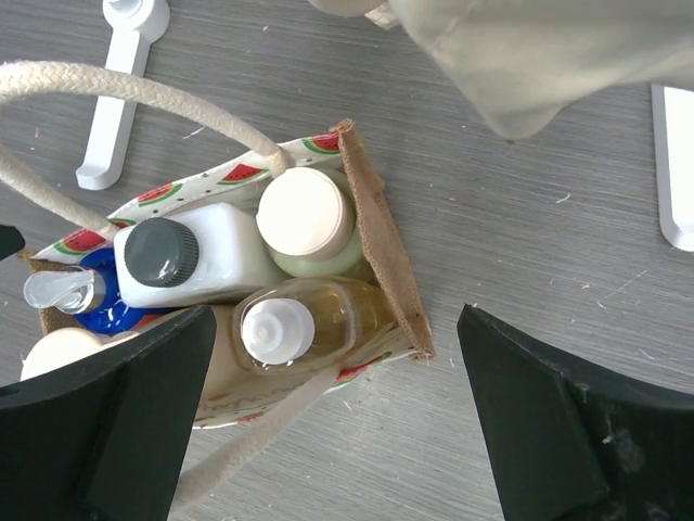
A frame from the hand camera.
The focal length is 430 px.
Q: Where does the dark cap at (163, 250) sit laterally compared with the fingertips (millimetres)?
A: 86mm left
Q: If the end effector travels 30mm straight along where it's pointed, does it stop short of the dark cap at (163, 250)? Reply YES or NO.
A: YES
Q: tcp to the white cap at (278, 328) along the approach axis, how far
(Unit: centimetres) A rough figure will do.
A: 2cm
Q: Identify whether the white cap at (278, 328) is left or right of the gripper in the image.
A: Left
